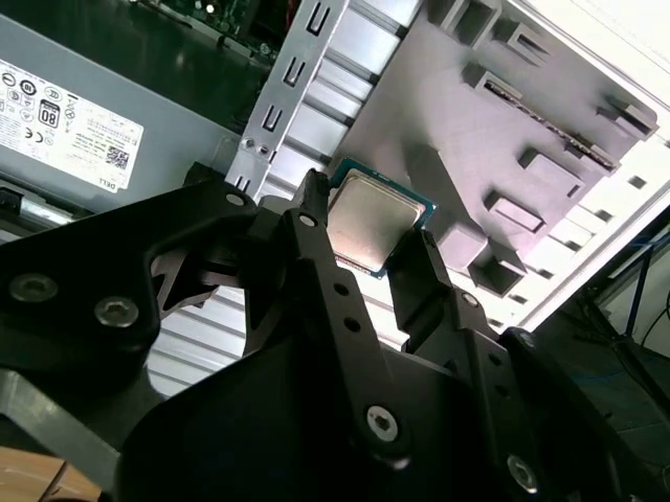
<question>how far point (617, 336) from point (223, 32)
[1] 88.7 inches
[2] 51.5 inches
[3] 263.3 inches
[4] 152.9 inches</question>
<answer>[2] 51.5 inches</answer>
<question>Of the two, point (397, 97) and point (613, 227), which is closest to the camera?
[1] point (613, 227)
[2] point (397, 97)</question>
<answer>[2] point (397, 97)</answer>
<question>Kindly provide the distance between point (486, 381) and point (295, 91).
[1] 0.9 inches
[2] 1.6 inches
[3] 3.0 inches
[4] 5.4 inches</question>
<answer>[4] 5.4 inches</answer>
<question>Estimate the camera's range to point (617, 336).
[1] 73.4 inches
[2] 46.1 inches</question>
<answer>[2] 46.1 inches</answer>
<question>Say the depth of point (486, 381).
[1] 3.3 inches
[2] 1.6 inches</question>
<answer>[1] 3.3 inches</answer>
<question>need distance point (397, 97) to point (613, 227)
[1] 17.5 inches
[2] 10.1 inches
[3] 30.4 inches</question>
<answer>[2] 10.1 inches</answer>
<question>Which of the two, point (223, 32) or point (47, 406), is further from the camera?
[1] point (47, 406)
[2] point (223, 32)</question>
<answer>[2] point (223, 32)</answer>
